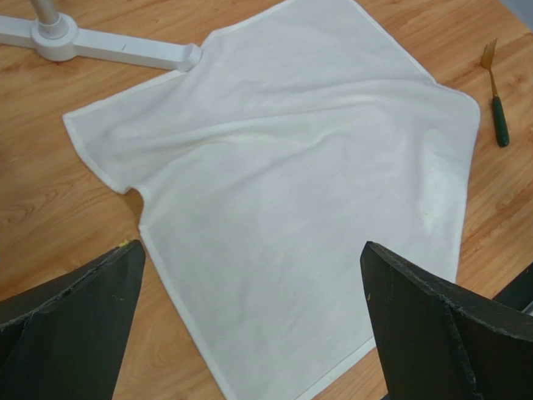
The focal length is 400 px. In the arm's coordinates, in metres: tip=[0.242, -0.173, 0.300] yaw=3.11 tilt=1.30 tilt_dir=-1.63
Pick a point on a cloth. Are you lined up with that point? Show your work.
Cloth: at (290, 150)
Going straight down, the gripper lands at: (223, 333)
Offset right in the picture ≈ 0.076 m
Offset up in the picture ≈ 0.225 m
Picture right, in the arm's axes = (cos(yaw), sin(yaw)) = (cos(3.11), sin(3.11)) = (-1.000, 0.032)
Picture up, in the arm's axes = (-sin(yaw), cos(yaw)) = (-0.032, -1.000)
Move = offset right · picture right + offset up · picture up = 0.076 · (-1.000, 0.032) + 0.225 · (-0.032, -1.000) = (-0.083, -0.223) m
New position = tip + move = (0.242, -0.173) + (-0.083, -0.223) = (0.159, -0.396) m
Distance to move = √((-0.083)² + (-0.223)²) = 0.238 m
Lined up (within 0.02 m)? 0.238 ≥ 0.02, so no
